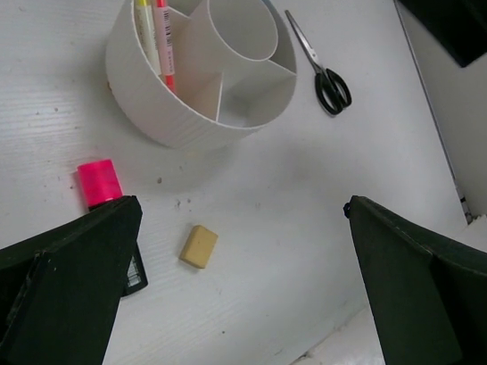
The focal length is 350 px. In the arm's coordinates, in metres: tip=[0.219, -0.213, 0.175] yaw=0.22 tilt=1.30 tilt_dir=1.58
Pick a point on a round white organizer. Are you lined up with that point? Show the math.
Round white organizer: pixel (234, 54)
Spot straight below the gripper: (126, 243)
Error right in the image: about 0.024 m
Error up in the image: about 0.115 m
Image right, in the arm's axes = (cos(yaw), sin(yaw)) = (cos(0.22), sin(0.22)) = (0.976, 0.218)
Image up, in the arm's axes = (-sin(yaw), cos(yaw)) = (-0.218, 0.976)
Move = error right * image right + error up * image up = 0.024 * (0.976, 0.218) + 0.115 * (-0.218, 0.976) = (-0.002, 0.117) m
New position = tip + move = (0.219, -0.213) + (-0.002, 0.117) = (0.217, -0.096) m
Distance to move = sqrt((-0.002)^2 + 0.117^2) = 0.117 m
Lined up (within 0.02 m)? 0.117 >= 0.02, so no
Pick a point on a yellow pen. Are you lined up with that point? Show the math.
Yellow pen: pixel (143, 7)
Spot straight below the gripper: (126, 243)
Error right in the image: about -0.035 m (measured in the arm's xy plane; from this camera angle, the point appears right of the landing spot)
Error up in the image: about 0.140 m
Image right, in the arm's axes = (cos(yaw), sin(yaw)) = (cos(0.22), sin(0.22)) = (0.976, 0.218)
Image up, in the arm's axes = (-sin(yaw), cos(yaw)) = (-0.218, 0.976)
Move = error right * image right + error up * image up = -0.035 * (0.976, 0.218) + 0.140 * (-0.218, 0.976) = (-0.065, 0.129) m
New position = tip + move = (0.219, -0.213) + (-0.065, 0.129) = (0.154, -0.084) m
Distance to move = sqrt((-0.065)^2 + 0.129^2) = 0.144 m
Lined up (within 0.02 m)? 0.144 >= 0.02, so no
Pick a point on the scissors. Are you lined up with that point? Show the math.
Scissors: pixel (333, 93)
Spot straight below the gripper: (126, 243)
Error right in the image: about 0.251 m
Error up in the image: about 0.218 m
Image right, in the arm's axes = (cos(yaw), sin(yaw)) = (cos(0.22), sin(0.22)) = (0.976, 0.218)
Image up, in the arm's axes = (-sin(yaw), cos(yaw)) = (-0.218, 0.976)
Move = error right * image right + error up * image up = 0.251 * (0.976, 0.218) + 0.218 * (-0.218, 0.976) = (0.197, 0.267) m
New position = tip + move = (0.219, -0.213) + (0.197, 0.267) = (0.416, 0.054) m
Distance to move = sqrt(0.197^2 + 0.267^2) = 0.332 m
Lined up (within 0.02 m)? 0.332 >= 0.02, so no
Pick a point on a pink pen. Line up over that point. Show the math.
Pink pen: pixel (160, 7)
Spot straight below the gripper: (126, 243)
Error right in the image: about -0.025 m (measured in the arm's xy plane; from this camera angle, the point appears right of the landing spot)
Error up in the image: about 0.142 m
Image right, in the arm's axes = (cos(yaw), sin(yaw)) = (cos(0.22), sin(0.22)) = (0.976, 0.218)
Image up, in the arm's axes = (-sin(yaw), cos(yaw)) = (-0.218, 0.976)
Move = error right * image right + error up * image up = -0.025 * (0.976, 0.218) + 0.142 * (-0.218, 0.976) = (-0.055, 0.133) m
New position = tip + move = (0.219, -0.213) + (-0.055, 0.133) = (0.164, -0.080) m
Distance to move = sqrt((-0.055)^2 + 0.133^2) = 0.144 m
Lined up to begin with (within 0.02 m)? 0.144 >= 0.02, so no
